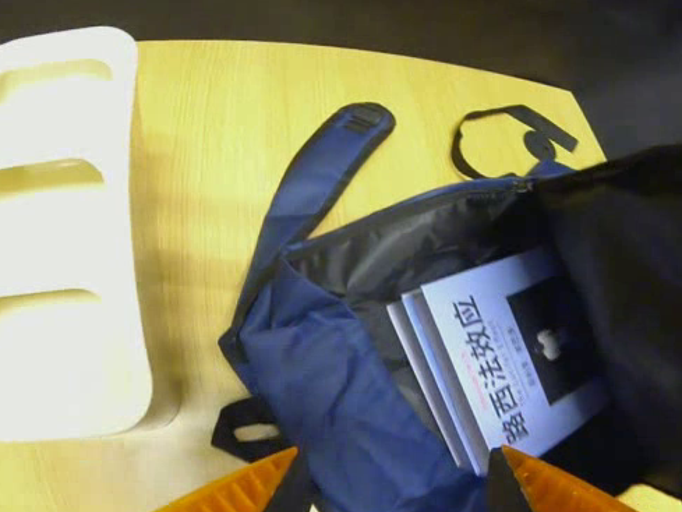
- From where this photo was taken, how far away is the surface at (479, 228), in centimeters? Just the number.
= 31.9
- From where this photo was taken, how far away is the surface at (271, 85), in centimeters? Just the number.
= 43.4
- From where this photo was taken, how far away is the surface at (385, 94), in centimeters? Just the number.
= 46.9
